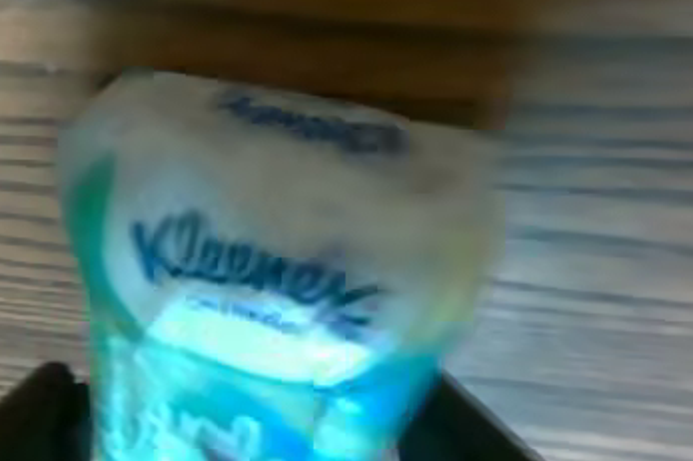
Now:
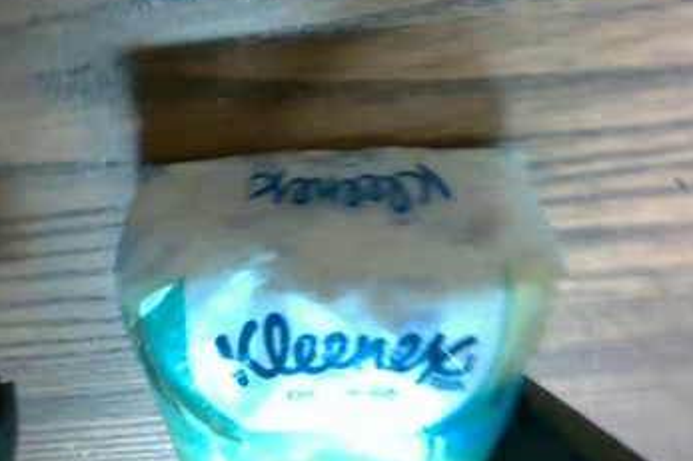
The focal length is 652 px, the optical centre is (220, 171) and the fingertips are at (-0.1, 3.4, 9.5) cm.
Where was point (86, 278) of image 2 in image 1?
[35, 195]
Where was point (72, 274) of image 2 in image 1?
[24, 188]
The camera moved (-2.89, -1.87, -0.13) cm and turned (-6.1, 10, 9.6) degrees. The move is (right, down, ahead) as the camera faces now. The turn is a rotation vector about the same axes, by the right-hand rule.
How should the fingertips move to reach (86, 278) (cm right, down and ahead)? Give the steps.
Match in image 1: (35, 195)
Lens distortion: small
Corrected for the turn = (35, 195) rotated by (6.1, -10, -9.6) degrees = (-94, 168)
Shift in x = -94 - 86 = -180 px
Pixels from centre = -94 - 220 = -314 px
Depth = (focal length * move right - pixels from centre * move ahead) / shift = (652 * (-2.89) - (-314) * (-0.13)) / (-180) = (-1884.28 - 40.82) / (-180) = -1925.1 / (-180) = 10.7 cm
Right of the camera = (x - centre x) * depth / focal length = (86 - 220) * 10.7 / 652 = -2.2 cm
Down from the camera = (y - centre y) * depth / focal length = (278 - 171) * 10.7 / 652 = 1.8 cm
Offset = (right, down, depth) - fingertips = (-2.2, 1.8, 10.7) - (-0.1, 3.4, 9.5) = (-2.1, -1.6, 1.2) cm
Would the fingertips close on that exact spot? no
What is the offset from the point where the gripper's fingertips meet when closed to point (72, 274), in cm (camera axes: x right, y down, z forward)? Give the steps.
Match in image 1: (24, 188)
Lens distortion: small
Corrected for the turn = (24, 188) rotated by (6.1, -10, -9.6) degrees = (-108, 162)
Shift in x = -108 - 72 = -180 px
Pixels from centre = -108 - 220 = -328 px
Depth = (focal length * move right - pixels from centre * move ahead) / shift = (652 * (-2.89) - (-328) * (-0.13)) / (-180) = (-1884.28 - 42.64) / (-180) = -1926.92 / (-180) = 10.7 cm
Right of the camera = (x - centre x) * depth / focal length = (72 - 220) * 10.7 / 652 = -2.4 cm
Down from the camera = (y - centre y) * depth / focal length = (274 - 171) * 10.7 / 652 = 1.7 cm
Offset = (right, down, depth) - fingertips = (-2.4, 1.7, 10.7) - (-0.1, 3.4, 9.5) = (-2.3, -1.7, 1.2) cm
Would the fingertips close on that exact spot? no
